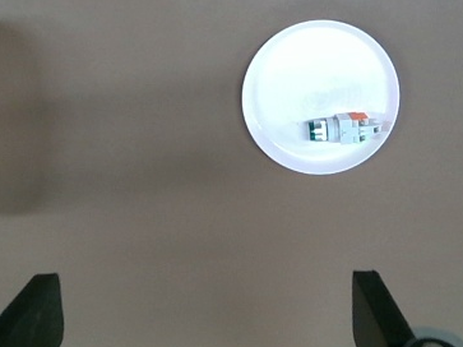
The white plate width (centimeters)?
18.5 cm

